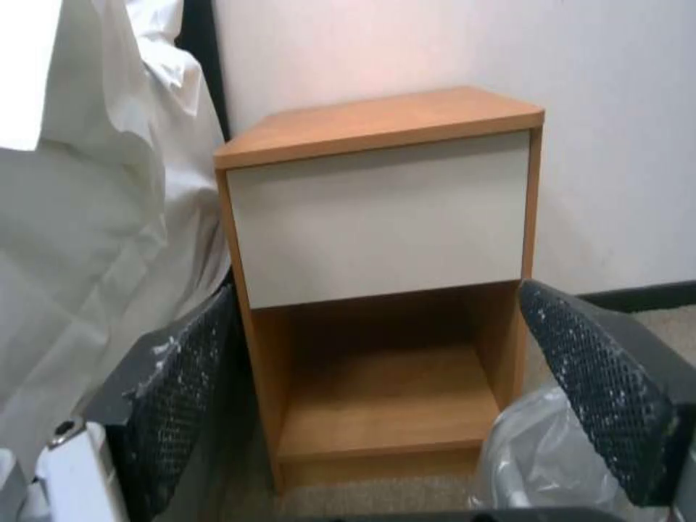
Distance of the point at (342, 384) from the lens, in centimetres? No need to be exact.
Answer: In this image, the depth of the point at (342, 384) is roughly 70 centimetres.
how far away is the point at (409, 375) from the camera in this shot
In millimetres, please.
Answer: From the lens, the point at (409, 375) is about 694 millimetres away.
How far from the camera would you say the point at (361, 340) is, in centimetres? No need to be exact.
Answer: The point at (361, 340) sits 79 centimetres from the camera.
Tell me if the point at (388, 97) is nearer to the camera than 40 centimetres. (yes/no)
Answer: no
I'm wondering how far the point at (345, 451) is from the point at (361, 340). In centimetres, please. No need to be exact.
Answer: The vector from the point at (361, 340) to the point at (345, 451) has a length of 23 centimetres.
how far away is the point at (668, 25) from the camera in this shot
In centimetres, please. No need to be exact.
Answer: The point at (668, 25) appears at a camera distance of 67 centimetres.
